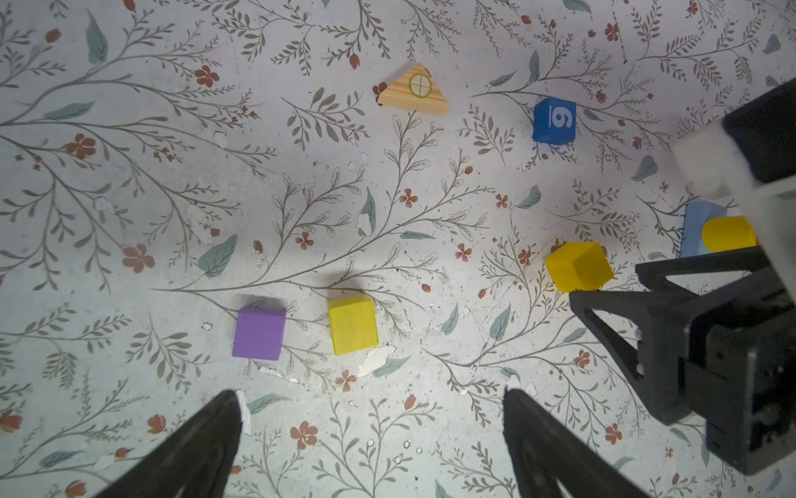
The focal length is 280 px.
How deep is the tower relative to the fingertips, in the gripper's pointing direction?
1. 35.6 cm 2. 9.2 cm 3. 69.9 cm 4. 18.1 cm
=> 4
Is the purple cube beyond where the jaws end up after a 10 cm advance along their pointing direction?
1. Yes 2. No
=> 2
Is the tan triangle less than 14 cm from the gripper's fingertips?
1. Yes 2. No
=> 2
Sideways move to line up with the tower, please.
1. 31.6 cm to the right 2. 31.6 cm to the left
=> 1
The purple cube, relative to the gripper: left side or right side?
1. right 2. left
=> 2
